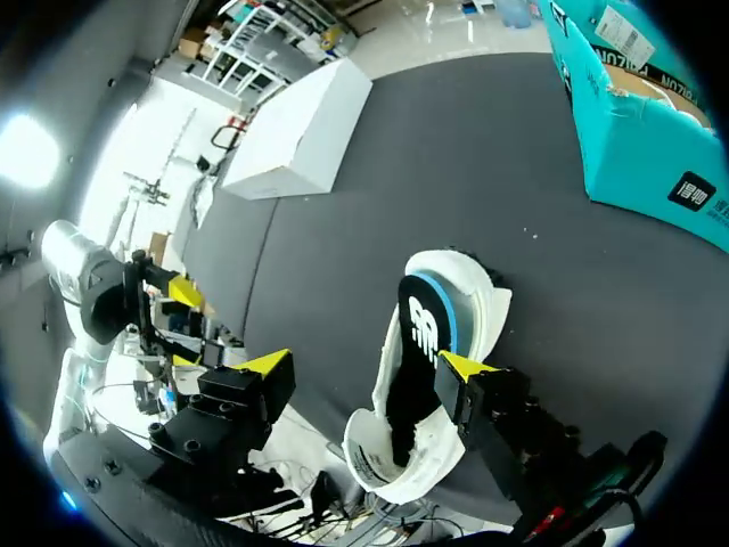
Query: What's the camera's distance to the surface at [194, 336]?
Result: The depth is 181.4cm.
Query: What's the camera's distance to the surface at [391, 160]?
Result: The depth is 34.4cm.
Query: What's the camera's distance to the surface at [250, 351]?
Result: The depth is 48.6cm.
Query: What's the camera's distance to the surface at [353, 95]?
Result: The depth is 39.4cm.
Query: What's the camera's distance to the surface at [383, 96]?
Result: The depth is 39.3cm.
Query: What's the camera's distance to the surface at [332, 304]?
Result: The depth is 35.5cm.
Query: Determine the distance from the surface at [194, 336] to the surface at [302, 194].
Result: About 218.6cm apart.
